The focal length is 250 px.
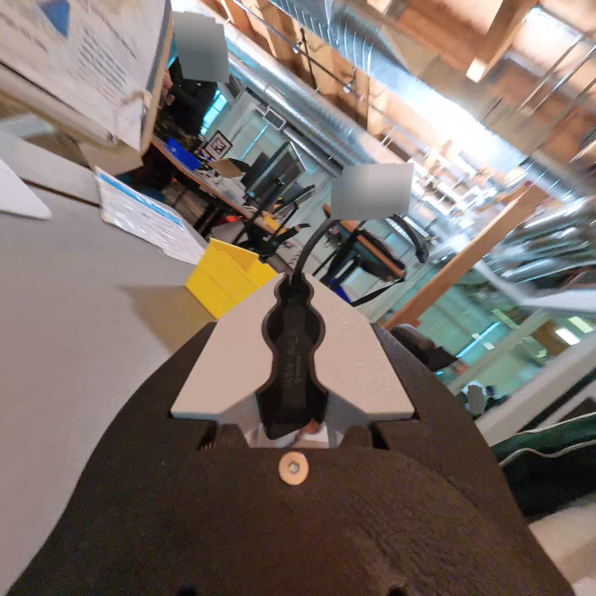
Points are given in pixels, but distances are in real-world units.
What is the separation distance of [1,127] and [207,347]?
441 millimetres

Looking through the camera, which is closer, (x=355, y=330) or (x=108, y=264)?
(x=355, y=330)

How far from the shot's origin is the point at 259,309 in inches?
4.00

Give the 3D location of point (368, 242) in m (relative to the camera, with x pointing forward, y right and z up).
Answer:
(1.736, 0.490, 0.383)

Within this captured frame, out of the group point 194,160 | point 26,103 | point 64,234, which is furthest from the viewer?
point 194,160

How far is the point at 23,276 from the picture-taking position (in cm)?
24.3

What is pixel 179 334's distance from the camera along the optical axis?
34.2 centimetres

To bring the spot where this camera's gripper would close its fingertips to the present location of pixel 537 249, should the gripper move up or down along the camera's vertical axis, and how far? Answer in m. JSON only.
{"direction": "up", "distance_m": 0.476}

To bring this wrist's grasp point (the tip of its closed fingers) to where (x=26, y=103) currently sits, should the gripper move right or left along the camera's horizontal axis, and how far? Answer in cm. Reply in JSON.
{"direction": "left", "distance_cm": 24.8}

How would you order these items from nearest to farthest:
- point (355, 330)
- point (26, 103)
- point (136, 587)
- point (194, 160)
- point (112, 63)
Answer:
point (136, 587) → point (355, 330) → point (26, 103) → point (112, 63) → point (194, 160)

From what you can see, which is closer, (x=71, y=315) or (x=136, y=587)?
(x=136, y=587)

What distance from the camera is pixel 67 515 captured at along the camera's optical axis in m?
0.047

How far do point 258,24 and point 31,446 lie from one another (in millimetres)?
7265

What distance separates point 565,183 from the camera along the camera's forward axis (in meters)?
2.051

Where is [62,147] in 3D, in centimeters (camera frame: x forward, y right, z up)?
(203.3, -191.7, 122.3)

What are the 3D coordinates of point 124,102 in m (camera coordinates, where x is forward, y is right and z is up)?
(0.309, -0.214, 0.242)

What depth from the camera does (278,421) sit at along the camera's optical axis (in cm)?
14.0

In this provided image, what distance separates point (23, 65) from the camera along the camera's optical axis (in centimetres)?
21.3

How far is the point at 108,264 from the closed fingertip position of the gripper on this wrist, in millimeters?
331

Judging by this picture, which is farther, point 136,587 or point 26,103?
point 26,103

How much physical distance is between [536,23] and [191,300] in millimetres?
3490

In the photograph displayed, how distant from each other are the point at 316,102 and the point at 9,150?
5.551 meters

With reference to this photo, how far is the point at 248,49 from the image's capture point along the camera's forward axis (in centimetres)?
498.0

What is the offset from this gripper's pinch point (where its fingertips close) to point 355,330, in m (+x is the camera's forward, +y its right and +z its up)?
(-0.061, 0.021, -0.026)

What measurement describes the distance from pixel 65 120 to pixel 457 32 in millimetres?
3855

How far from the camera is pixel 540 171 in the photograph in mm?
2106

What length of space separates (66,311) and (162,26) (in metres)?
0.379
